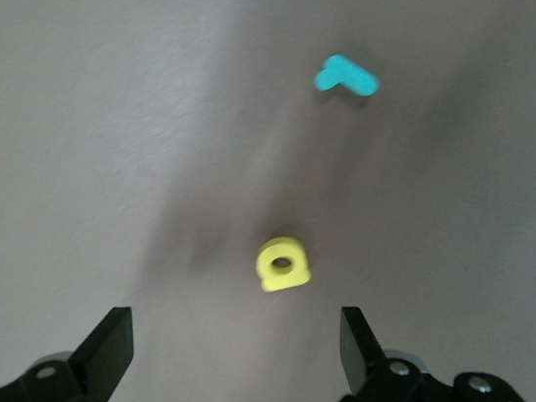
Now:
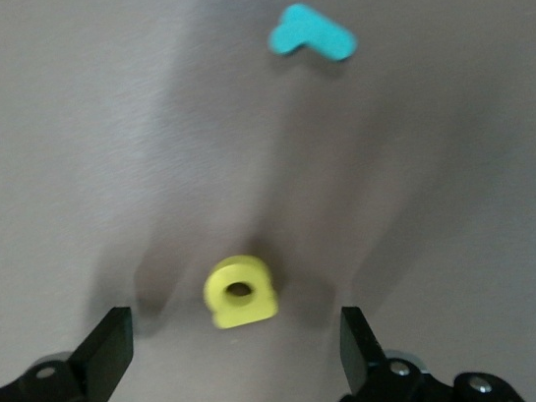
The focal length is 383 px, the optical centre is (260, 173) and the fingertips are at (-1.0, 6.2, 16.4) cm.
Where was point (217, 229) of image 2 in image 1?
[260, 211]
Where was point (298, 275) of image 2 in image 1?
[327, 253]
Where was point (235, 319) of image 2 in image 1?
[278, 285]
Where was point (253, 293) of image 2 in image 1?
[292, 265]
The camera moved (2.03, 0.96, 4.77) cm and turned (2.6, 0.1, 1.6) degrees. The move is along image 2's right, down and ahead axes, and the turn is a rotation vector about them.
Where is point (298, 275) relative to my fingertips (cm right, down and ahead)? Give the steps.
Match in image 1: (327, 253)
Lens distortion: small
Corrected for the turn = (327, 253) rotated by (-2.6, -0.1, -1.6) degrees = (329, 269)
Shift in x = 329 - 298 = 31 px
Pixels from centre = 329 - 260 = 69 px
Depth = (focal length · move right - pixels from centre · move ahead) / shift = (383 · 2.03 - 69 · 4.77) / 31 = (777.49 - 329.13) / 31 = 448.36 / 31 = 14.5 cm
Right of the camera = (x - centre x) · depth / focal length = (298 - 260) · 14.5 / 383 = 1.4 cm
Down from the camera = (y - centre y) · depth / focal length = (275 - 173) · 14.5 / 383 = 3.9 cm
From the fingertips = (right, down, depth) - fingertips = (1.4, 3.9, 14.5) - (-1.0, 6.2, 16.4) = (2.4, -2.3, -1.9) cm
Between the fingers? no
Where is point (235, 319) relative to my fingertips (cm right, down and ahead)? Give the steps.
Match in image 1: (278, 285)
Lens distortion: small
Corrected for the turn = (278, 285) rotated by (-2.6, -0.1, -1.6) degrees = (281, 304)
Shift in x = 281 - 235 = 46 px
Pixels from centre = 281 - 260 = 21 px
Depth = (focal length · move right - pixels from centre · move ahead) / shift = (383 · 2.03 - 21 · 4.77) / 46 = (777.49 - 100.17) / 46 = 677.32 / 46 = 14.7 cm
Right of the camera = (x - centre x) · depth / focal length = (235 - 260) · 14.7 / 383 = -1.0 cm
Down from the camera = (y - centre y) · depth / focal length = (319 - 173) · 14.7 / 383 = 5.6 cm
From the fingertips = (right, down, depth) - fingertips = (-1.0, 5.6, 14.7) - (-1.0, 6.2, 16.4) = (0.0, -0.6, -1.7) cm
Between the fingers? yes
